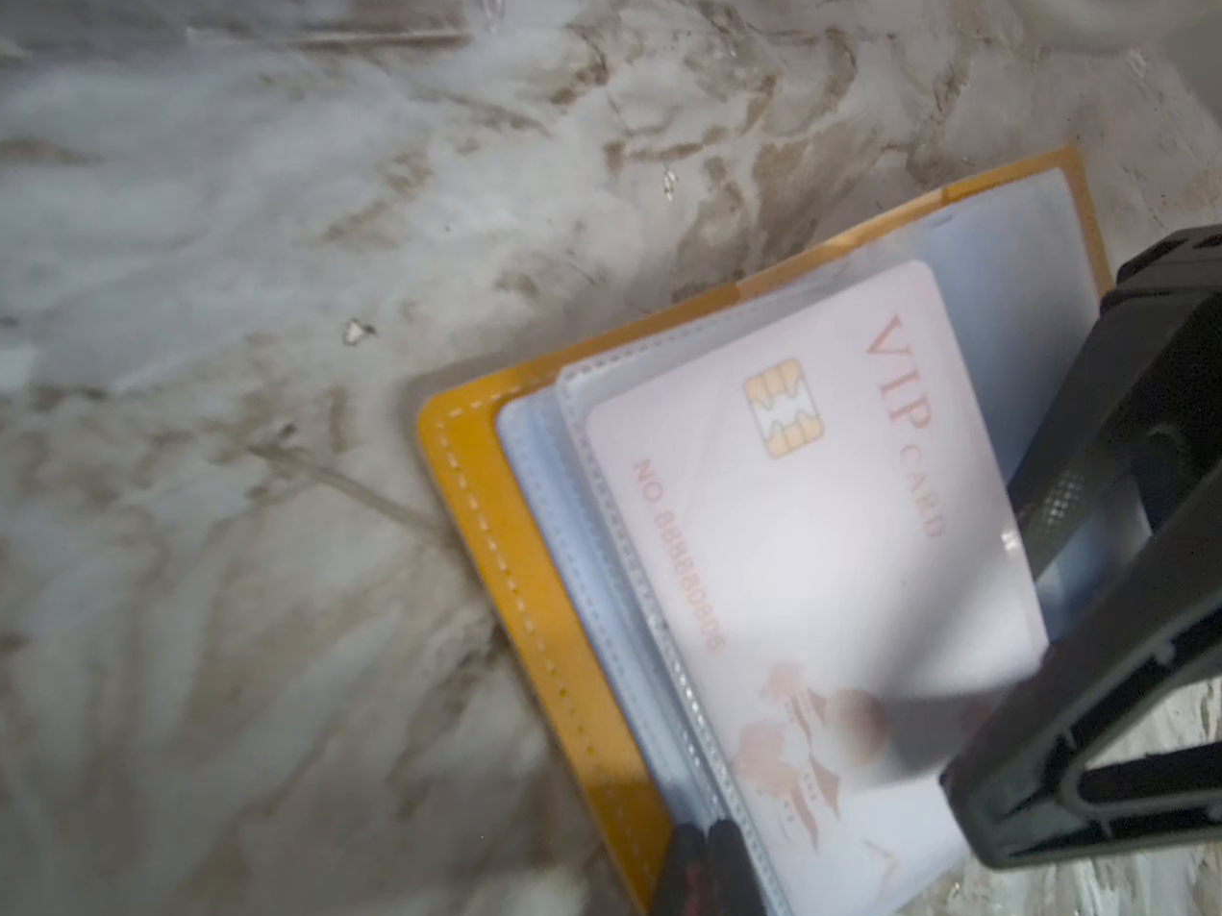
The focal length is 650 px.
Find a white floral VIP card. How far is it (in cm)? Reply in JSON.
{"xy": [795, 460], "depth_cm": 9.1}
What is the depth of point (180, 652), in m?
0.075
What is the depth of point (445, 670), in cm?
8.9
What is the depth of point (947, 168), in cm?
17.4
